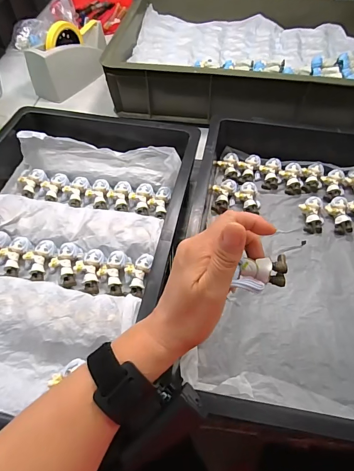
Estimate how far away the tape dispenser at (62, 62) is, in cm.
69.5
